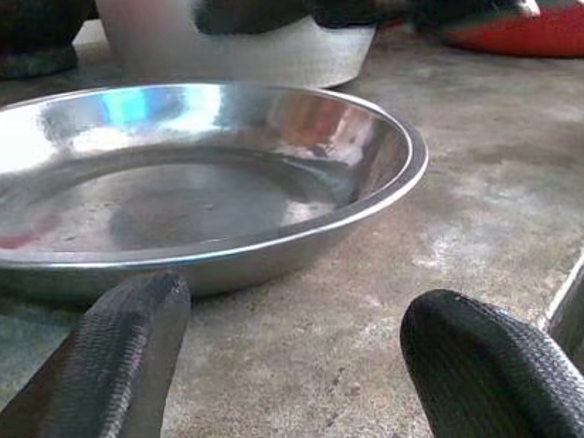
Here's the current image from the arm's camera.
1. Find the depth of the point at column 63, row 271. (in centimetres) Digits only.
13.2
2. How far is the point at column 61, row 224 from where the picture was taken? (in centimetres) Digits only.
20.9
3. Is distance camera to the point at column 506, row 416 smaller than 10cm? Answer yes or no.
Yes.
4. How far is the point at column 177, row 129 away from the point at column 420, row 309? (in centimetres) Digits only.
20.0
5. How far off is the point at column 569, row 400 from whoever took this picture? (in centimetres) Digits only.
6.5
